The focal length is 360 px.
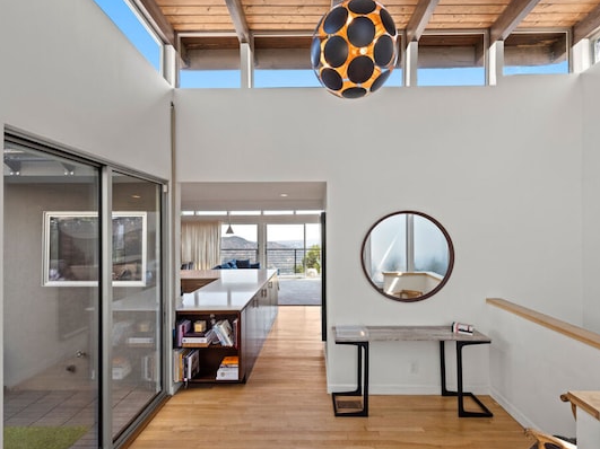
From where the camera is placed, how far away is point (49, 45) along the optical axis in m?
1.97

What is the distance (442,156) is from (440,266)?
3.62 ft

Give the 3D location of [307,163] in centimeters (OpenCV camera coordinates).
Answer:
(8, -62, 363)

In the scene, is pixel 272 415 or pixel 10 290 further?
pixel 272 415

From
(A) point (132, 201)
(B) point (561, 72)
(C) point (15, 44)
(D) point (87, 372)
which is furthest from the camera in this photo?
(B) point (561, 72)

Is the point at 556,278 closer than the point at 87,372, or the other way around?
the point at 87,372

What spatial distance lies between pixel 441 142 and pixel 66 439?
3.77 m

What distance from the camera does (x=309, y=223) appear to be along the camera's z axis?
1113 centimetres

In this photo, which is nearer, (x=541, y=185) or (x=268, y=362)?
(x=541, y=185)

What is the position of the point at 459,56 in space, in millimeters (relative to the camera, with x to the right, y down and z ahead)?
(1706, -1792, 3811)

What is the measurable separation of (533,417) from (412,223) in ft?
6.17

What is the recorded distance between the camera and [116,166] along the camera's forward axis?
2.72 meters

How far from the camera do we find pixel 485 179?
11.5 feet

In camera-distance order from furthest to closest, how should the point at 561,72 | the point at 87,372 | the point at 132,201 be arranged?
the point at 561,72, the point at 132,201, the point at 87,372

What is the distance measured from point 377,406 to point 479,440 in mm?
879

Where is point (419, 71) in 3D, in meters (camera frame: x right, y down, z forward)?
(1.26, -1.61, 3.76)

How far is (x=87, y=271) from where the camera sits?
245 centimetres

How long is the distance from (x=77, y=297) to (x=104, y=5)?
2.07 metres

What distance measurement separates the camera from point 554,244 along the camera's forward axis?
3438 mm

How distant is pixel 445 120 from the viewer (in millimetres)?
3545

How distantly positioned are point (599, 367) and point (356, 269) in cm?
197

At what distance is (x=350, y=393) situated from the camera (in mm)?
3427

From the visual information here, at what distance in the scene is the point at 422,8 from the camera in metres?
3.20
